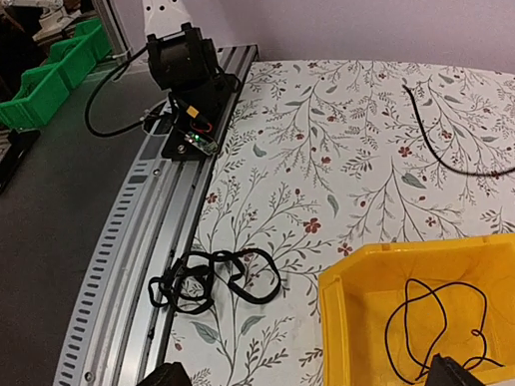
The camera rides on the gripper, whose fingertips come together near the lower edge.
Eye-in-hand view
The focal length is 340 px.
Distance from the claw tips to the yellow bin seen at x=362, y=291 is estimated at 22.9 cm.
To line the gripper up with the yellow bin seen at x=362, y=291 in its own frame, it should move 5.8 cm right and 11.8 cm down.
